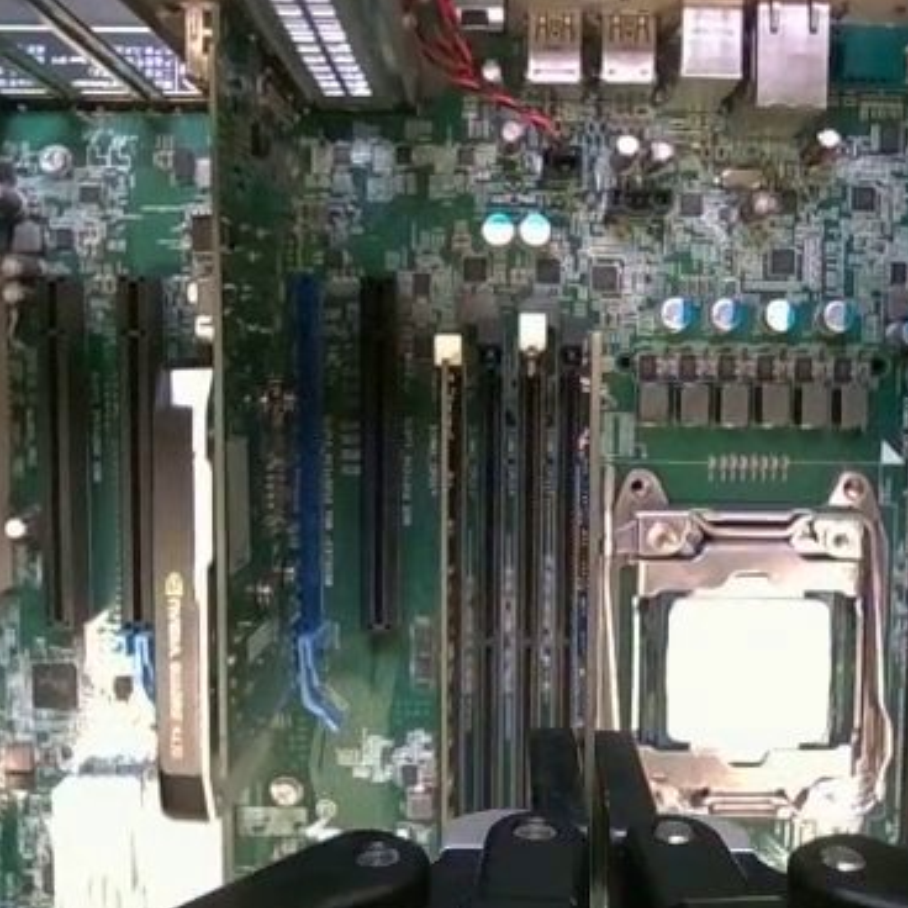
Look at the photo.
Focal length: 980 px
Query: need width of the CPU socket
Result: 7.3 centimetres
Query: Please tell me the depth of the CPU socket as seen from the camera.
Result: 25.1 centimetres
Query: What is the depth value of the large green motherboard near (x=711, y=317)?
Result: 24.7 centimetres
